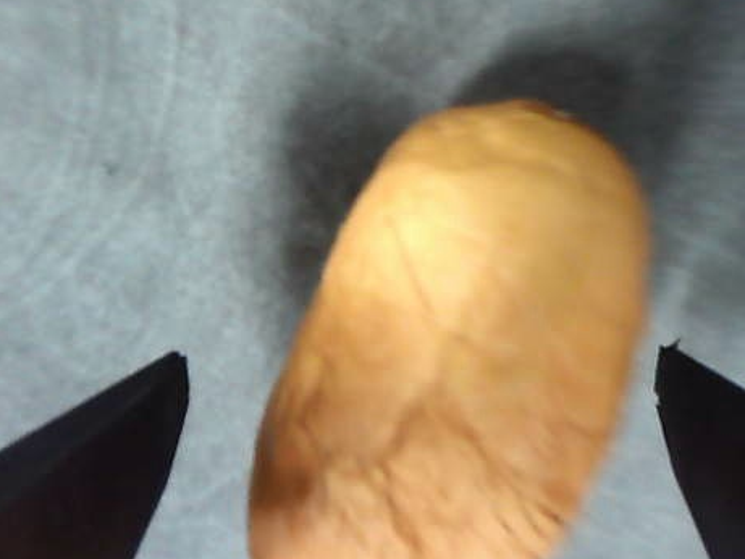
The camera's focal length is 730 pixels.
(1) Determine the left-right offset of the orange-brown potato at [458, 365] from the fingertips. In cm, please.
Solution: 0.4 cm right
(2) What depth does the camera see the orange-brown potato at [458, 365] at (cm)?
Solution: 9.7 cm
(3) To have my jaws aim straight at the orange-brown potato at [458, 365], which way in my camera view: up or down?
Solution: Up
